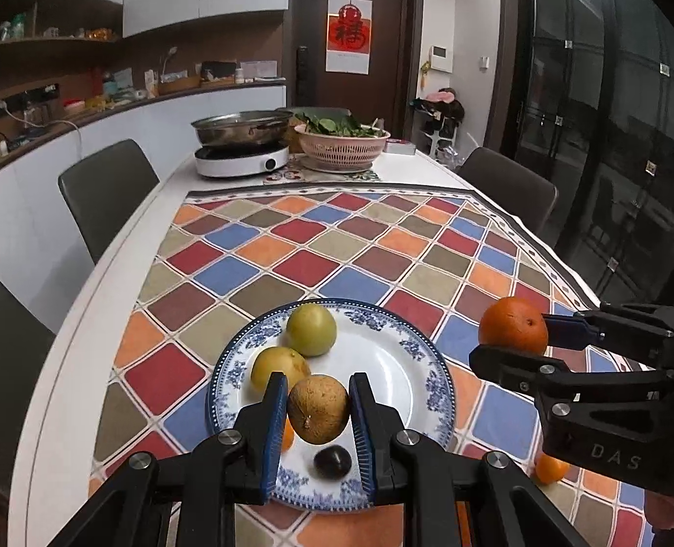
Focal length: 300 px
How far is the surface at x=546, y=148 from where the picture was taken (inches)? 52.8 inches
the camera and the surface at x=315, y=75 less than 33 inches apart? no
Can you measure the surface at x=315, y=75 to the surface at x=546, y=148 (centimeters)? 163.7 centimeters
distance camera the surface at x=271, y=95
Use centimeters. 156.1 centimeters
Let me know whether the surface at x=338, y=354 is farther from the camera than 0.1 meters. yes
